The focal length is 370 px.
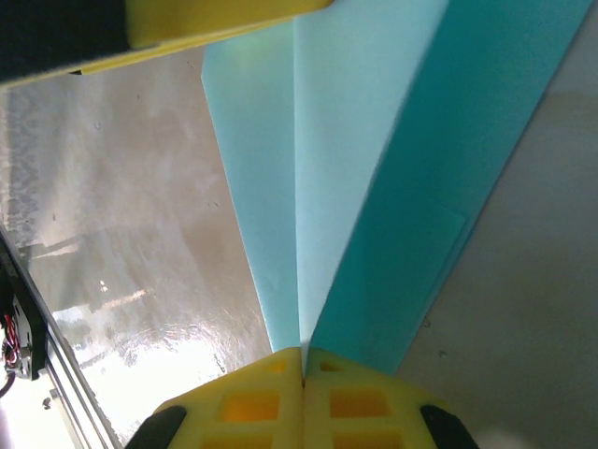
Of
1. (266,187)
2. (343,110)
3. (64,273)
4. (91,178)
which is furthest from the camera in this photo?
(64,273)

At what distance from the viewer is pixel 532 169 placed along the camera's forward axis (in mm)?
65

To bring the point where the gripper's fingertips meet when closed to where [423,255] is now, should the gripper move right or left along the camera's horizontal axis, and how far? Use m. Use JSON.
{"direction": "right", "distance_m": 0.027}

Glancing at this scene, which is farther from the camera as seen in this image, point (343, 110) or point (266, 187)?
point (266, 187)

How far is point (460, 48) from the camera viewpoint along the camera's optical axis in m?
0.07

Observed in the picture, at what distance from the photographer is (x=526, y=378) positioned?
7.0 cm

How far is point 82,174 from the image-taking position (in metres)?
0.21

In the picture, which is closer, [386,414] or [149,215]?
[386,414]

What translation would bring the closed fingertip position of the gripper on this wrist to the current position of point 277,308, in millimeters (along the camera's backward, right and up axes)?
(-21, -7, 11)

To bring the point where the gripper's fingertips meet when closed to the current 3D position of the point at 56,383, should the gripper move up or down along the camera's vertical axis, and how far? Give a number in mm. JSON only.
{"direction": "down", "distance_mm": 97}

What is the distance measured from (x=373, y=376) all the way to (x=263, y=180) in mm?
64

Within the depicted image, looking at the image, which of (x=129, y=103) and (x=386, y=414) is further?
(x=129, y=103)

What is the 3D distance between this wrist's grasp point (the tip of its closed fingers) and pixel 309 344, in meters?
0.01

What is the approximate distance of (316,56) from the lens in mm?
92

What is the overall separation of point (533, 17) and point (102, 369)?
0.870ft

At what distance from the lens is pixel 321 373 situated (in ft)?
0.25

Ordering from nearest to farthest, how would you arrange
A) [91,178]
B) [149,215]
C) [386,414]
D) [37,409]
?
[386,414] < [149,215] < [91,178] < [37,409]

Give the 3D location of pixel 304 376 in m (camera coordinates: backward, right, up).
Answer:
(-0.075, 0.001, -0.030)

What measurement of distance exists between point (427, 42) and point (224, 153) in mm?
72

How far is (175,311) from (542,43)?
0.15m

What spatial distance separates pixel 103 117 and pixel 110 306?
10.3 cm

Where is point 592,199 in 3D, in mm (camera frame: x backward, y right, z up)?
(-60, 49, 5)

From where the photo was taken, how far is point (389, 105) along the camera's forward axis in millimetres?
80

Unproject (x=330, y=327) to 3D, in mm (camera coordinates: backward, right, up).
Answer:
(-99, 8, -27)

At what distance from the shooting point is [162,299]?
164 millimetres

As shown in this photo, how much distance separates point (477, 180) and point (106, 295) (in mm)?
206

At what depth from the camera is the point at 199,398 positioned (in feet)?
0.22
